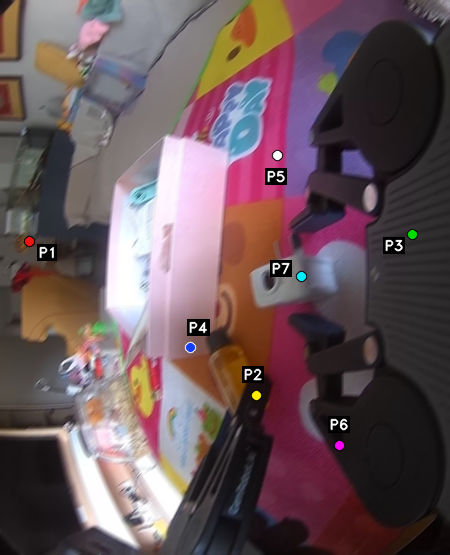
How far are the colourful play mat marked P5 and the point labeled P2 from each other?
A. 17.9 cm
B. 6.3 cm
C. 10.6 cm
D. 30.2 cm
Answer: A. 17.9 cm
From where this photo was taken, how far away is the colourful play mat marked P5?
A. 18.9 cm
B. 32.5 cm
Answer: A. 18.9 cm
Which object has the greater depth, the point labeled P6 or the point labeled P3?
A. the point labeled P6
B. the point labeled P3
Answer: A. the point labeled P6
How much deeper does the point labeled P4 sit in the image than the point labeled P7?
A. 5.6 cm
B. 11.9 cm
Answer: B. 11.9 cm
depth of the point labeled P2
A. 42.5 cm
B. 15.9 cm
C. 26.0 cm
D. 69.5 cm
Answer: B. 15.9 cm
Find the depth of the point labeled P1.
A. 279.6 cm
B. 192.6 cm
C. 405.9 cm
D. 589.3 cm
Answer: C. 405.9 cm
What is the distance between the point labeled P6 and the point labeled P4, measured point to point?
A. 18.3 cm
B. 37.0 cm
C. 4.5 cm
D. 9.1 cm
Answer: A. 18.3 cm
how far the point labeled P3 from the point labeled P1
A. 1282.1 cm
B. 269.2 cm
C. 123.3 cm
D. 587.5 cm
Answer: D. 587.5 cm
